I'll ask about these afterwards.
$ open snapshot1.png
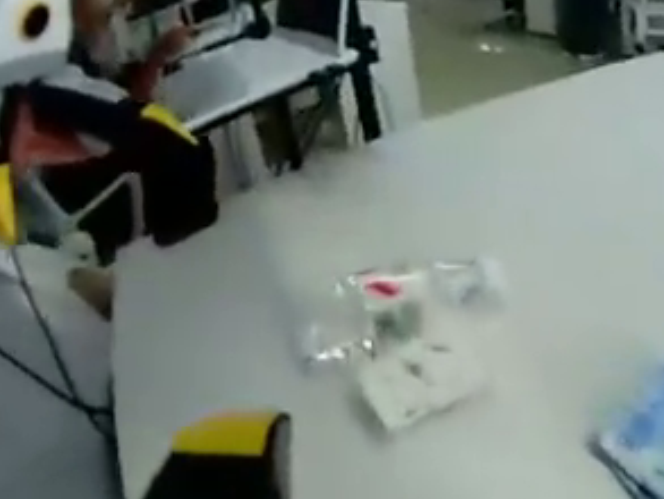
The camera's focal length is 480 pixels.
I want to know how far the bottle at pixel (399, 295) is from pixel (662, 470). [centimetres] 22.1 centimetres.
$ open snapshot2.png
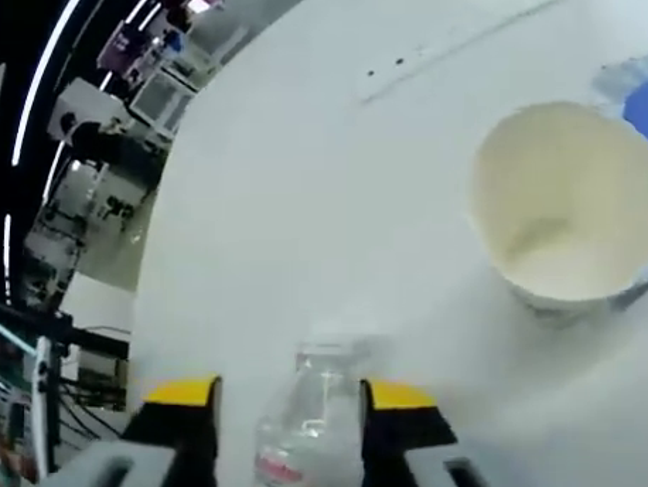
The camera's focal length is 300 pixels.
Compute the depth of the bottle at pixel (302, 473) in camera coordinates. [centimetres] 9.9 centimetres.
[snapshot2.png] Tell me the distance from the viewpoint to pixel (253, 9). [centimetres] 81.5 centimetres.
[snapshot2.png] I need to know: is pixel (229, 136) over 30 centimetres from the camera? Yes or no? Yes.
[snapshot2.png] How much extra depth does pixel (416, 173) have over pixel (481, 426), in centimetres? 8.5 centimetres.
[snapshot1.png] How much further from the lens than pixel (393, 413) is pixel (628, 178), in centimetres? 18.1 centimetres.
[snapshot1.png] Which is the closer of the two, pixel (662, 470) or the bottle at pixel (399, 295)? Pixel (662, 470).
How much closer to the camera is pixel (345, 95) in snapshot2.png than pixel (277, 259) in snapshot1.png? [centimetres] 24.5 centimetres.
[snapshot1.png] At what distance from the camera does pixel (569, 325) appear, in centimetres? 34.2 centimetres.
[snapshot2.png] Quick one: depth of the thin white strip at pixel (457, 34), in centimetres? 21.8 centimetres.
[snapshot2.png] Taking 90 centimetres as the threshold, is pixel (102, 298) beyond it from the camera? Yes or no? Yes.
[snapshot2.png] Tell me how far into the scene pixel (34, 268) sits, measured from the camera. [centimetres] 341.6 centimetres.
